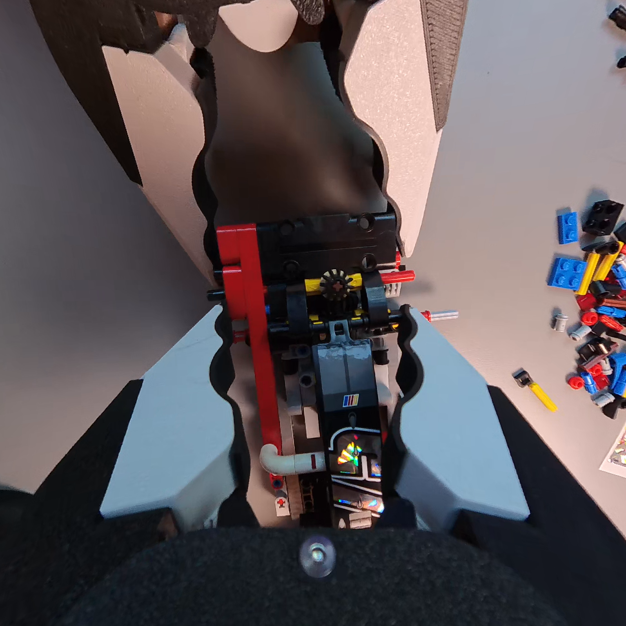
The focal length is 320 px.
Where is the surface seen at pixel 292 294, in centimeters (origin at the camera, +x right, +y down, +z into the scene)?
(-0.8, -0.7, 13.1)

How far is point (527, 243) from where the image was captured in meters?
0.178

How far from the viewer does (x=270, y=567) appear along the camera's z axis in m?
0.045

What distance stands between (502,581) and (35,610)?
0.069 m

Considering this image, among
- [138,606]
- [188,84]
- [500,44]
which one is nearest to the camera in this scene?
[138,606]

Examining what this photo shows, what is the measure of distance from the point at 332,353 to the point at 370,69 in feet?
0.304

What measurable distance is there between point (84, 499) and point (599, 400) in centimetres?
25.9

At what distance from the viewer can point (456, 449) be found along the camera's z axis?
6.8 cm

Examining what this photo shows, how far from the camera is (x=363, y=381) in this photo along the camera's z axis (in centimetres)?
12.4

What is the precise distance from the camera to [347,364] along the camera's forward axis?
0.407ft

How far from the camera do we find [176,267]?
0.178 m

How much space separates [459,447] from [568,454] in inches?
7.80

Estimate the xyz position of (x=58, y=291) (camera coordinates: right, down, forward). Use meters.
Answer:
(-0.141, -0.010, 0.179)

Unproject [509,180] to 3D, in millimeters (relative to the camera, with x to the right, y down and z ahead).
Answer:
(106, -70, 172)

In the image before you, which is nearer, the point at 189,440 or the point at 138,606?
the point at 138,606

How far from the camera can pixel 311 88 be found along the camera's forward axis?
165 millimetres

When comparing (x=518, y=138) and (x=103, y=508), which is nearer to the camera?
(x=103, y=508)

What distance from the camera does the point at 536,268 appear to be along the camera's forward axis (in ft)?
0.590

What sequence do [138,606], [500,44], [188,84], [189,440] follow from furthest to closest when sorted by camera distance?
[500,44], [188,84], [189,440], [138,606]

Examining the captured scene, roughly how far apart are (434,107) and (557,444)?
0.704 ft

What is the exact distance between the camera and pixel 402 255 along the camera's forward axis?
0.535ft

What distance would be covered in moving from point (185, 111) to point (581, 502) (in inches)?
5.61

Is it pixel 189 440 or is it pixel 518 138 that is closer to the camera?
pixel 189 440
